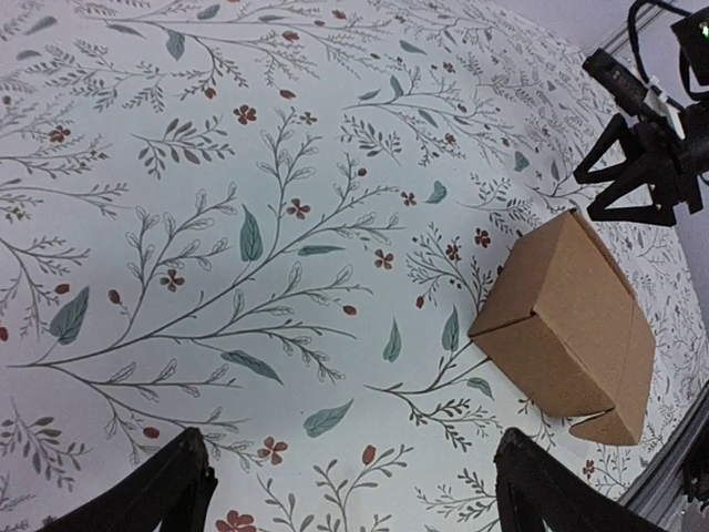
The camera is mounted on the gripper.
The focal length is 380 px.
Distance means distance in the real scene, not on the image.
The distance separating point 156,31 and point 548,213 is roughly 38.5 cm.
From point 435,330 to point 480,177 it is 14.6 cm.
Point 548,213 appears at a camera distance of 33.3 cm.
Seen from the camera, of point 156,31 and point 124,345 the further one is point 156,31.
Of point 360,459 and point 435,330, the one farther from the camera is point 435,330.
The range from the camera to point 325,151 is 25.2 cm.
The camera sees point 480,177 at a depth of 30.6 cm.
